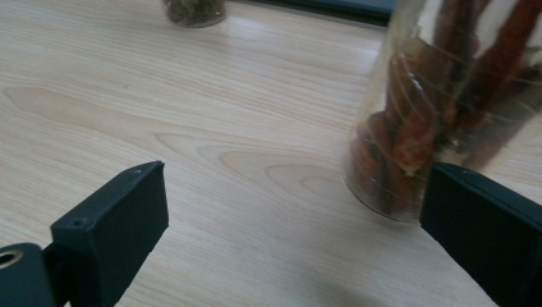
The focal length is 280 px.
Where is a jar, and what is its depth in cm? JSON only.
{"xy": [192, 13], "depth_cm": 25.1}
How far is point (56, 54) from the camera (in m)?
0.231
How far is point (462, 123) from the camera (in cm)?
9.7
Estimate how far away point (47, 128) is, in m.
0.181
